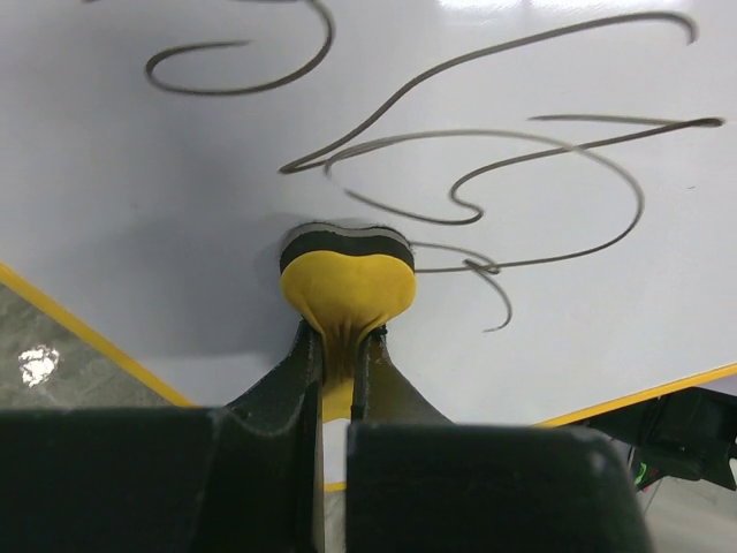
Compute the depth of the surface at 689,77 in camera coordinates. 0.11m
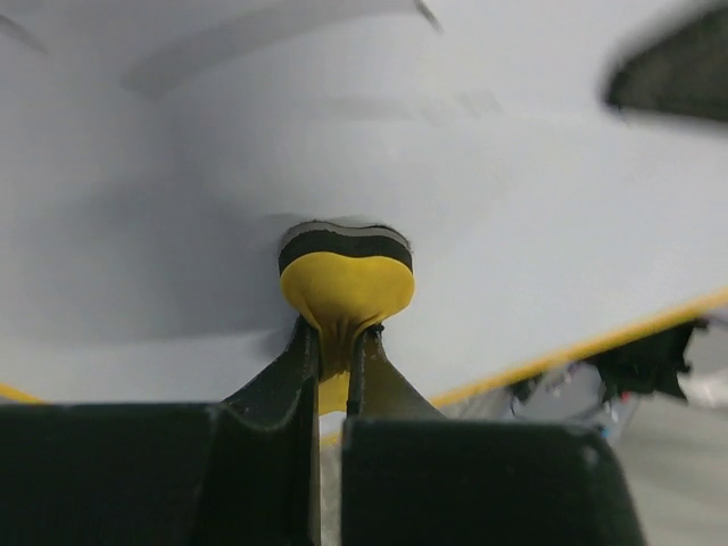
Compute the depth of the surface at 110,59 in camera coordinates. 0.10m
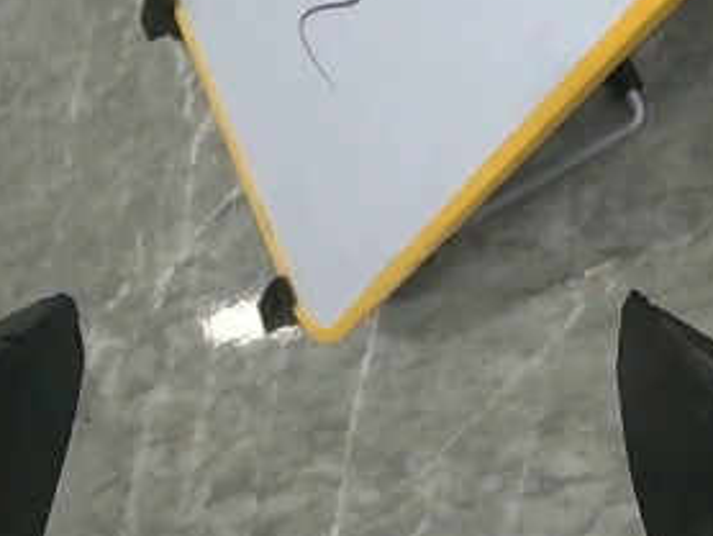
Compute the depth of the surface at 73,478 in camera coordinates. 0.49m
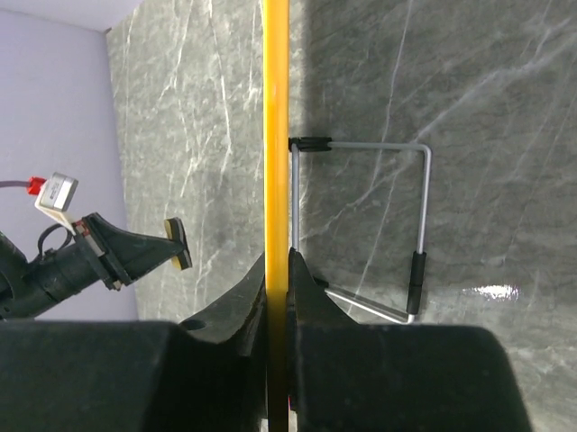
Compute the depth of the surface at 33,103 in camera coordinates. 0.73m
